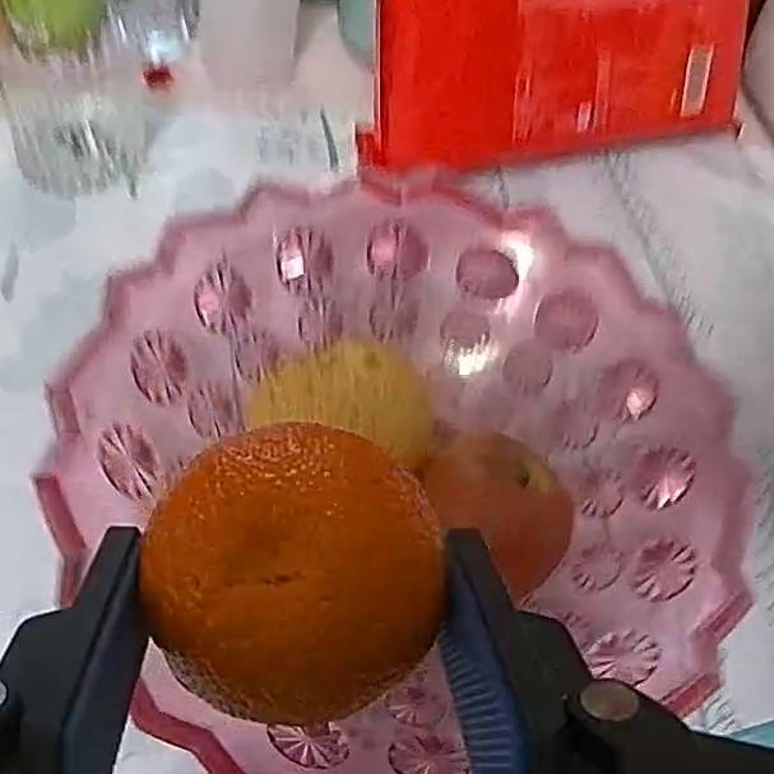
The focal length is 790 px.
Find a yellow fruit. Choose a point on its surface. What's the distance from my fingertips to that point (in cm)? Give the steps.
Where the fingertips would meet: pixel (279, 556), depth ≈ 13.1 cm
Yellow fruit: pixel (360, 388), depth ≈ 28.2 cm
Forward = object depth − fingertip depth = 28.2 − 13.1 = 15.1 cm
Right of the fingertips ≈ 2.9 cm
Down from the fingertips ≈ -2.2 cm
Distance = √(forward² + right² + down²) = √(15.1² + 2.9² + (-2.2)²) = 15.5 cm
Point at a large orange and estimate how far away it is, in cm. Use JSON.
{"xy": [288, 578], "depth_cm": 9.7}
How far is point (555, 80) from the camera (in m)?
0.402
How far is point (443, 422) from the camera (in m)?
0.356
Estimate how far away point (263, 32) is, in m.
0.454
